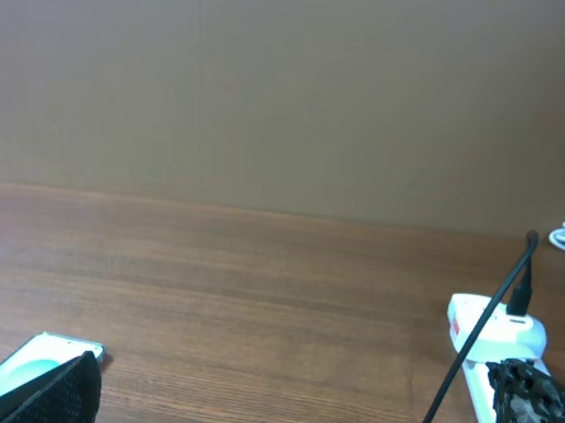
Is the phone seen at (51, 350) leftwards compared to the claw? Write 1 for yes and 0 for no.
1
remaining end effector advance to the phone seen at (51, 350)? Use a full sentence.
In the gripper's forward direction, the gap from the tips to the phone seen at (51, 350) measures 192 mm.
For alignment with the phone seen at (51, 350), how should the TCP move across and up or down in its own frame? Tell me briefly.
Shift 207 mm left and 163 mm down.
